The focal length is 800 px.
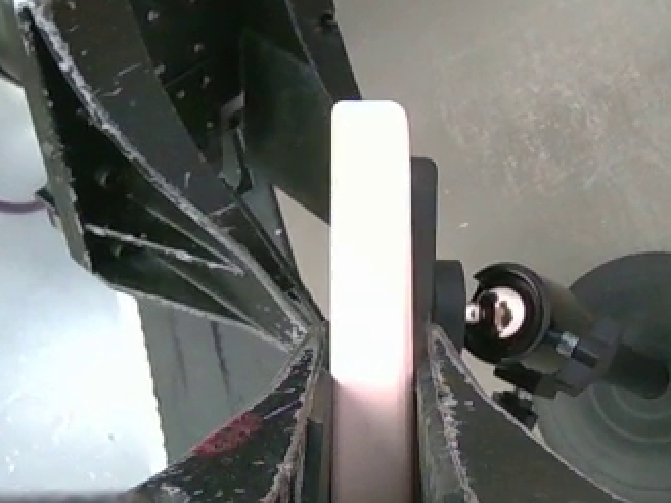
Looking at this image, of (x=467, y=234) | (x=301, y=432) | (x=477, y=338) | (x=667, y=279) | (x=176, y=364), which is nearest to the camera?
(x=301, y=432)

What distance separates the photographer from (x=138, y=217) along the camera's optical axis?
23.0 cm

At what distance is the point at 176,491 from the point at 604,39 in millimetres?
364

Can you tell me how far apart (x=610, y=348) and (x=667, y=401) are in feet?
0.504

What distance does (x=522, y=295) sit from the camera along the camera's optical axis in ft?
0.648

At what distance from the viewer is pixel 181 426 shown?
0.476 metres

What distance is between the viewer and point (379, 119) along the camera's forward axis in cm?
14.1

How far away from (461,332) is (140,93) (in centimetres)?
9.4

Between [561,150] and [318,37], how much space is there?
0.641ft

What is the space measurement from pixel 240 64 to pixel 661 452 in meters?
0.231

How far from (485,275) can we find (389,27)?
289mm

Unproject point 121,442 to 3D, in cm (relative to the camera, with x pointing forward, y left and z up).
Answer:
(50.1, 12.9, -11.6)

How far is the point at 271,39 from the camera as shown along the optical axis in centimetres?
23.2

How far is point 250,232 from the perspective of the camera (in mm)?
211

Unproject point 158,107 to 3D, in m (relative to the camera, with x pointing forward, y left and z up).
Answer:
(0.197, 0.042, 0.035)

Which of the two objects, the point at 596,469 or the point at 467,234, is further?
the point at 467,234

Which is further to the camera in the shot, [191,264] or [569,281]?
[569,281]

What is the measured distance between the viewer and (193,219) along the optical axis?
0.220 m

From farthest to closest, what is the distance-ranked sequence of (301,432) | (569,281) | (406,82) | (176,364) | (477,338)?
(176,364), (406,82), (569,281), (477,338), (301,432)

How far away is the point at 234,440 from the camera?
9.4cm

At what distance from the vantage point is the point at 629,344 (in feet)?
1.107

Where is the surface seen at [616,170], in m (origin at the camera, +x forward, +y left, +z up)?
(0.370, -0.133, 0.038)

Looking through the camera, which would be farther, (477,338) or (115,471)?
(115,471)
